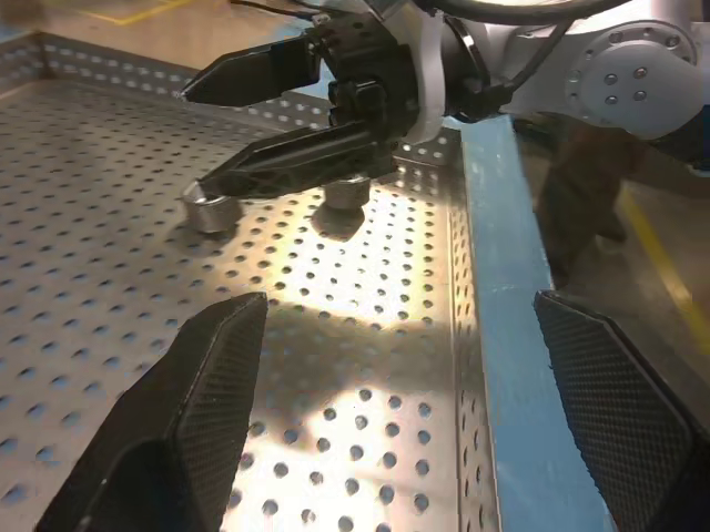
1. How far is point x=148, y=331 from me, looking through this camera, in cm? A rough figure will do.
It's about 21 centimetres away.
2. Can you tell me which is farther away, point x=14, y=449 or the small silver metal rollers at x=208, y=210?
My answer is the small silver metal rollers at x=208, y=210.
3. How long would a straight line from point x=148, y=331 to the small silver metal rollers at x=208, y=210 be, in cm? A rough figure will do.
Around 9 centimetres.
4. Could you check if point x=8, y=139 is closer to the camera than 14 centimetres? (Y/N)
N
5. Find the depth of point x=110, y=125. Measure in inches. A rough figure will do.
Around 14 inches.
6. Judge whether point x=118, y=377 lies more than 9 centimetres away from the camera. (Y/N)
Y
